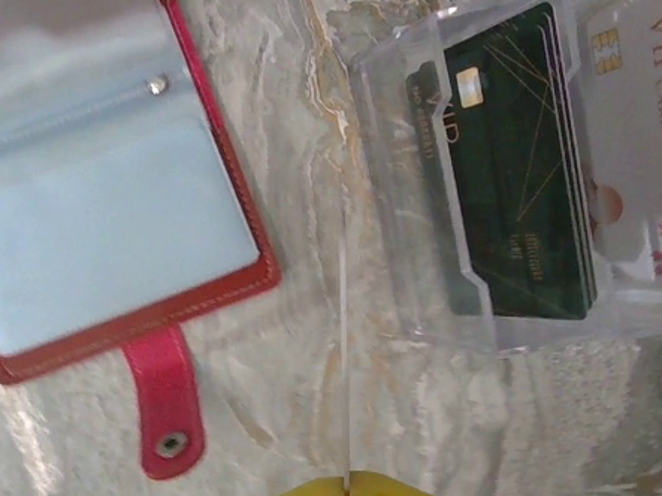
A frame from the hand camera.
In the depth comparison of point (481,178) and point (659,64), the closer one is point (659,64).
The camera sees the credit cards at (519,180) at a depth of 6.9 inches.
The segment joining point (558,135) and the credit cards at (519,180) has a length of 0.7 inches.
Point (109,375) appears at a camera distance of 8.2 inches.
The camera is separated from point (296,67) by 8.2 inches.
The distance between the lens and point (558,135) is 6.4 inches.
The camera is separated from point (604,188) by 7.3 inches.
From the viewpoint of this photo, point (166,223) is 7.8 inches away.
